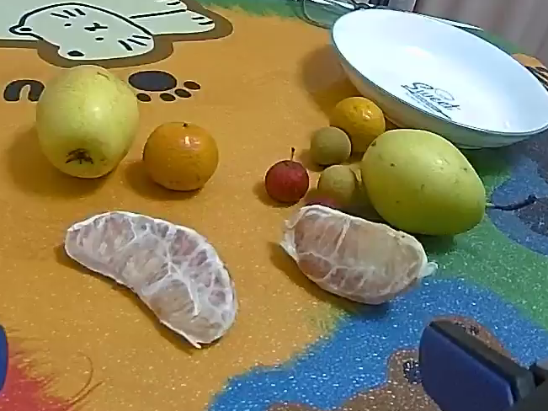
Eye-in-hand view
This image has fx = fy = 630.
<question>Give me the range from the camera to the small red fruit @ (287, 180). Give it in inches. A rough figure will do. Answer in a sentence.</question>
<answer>The range from the camera to the small red fruit @ (287, 180) is 15 inches.</answer>
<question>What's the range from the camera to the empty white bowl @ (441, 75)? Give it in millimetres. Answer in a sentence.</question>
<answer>Measured from the camera, the empty white bowl @ (441, 75) is 555 millimetres away.</answer>
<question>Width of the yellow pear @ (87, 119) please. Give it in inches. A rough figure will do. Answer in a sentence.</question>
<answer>Side to side, the width of the yellow pear @ (87, 119) is about 2 inches.</answer>
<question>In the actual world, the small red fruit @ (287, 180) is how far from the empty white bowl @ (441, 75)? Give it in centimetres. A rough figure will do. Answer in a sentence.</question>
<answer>Taking depth into account, the small red fruit @ (287, 180) and the empty white bowl @ (441, 75) are 26 centimetres apart.</answer>
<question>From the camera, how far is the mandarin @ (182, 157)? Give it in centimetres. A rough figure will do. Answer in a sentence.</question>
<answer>In camera coordinates, the mandarin @ (182, 157) has a depth of 36 centimetres.</answer>
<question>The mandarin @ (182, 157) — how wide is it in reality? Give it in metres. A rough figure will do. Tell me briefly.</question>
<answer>The mandarin @ (182, 157) measures 0.04 metres across.</answer>
